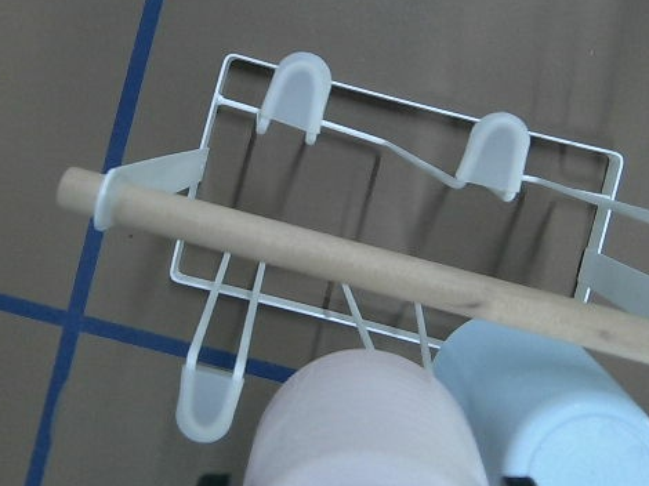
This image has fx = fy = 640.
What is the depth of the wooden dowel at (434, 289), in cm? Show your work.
Actual size ≈ 1.3 cm
Endpoints: (430, 305), (441, 264)
Apparent size = √((441 - 430)² + (305 - 264)²) = 42 px
Depth = focal length · actual size / apparent size = 640 · 1.3 / 42 = 19.8 cm
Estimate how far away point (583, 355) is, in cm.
24.5
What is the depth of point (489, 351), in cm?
25.5
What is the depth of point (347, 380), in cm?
16.8
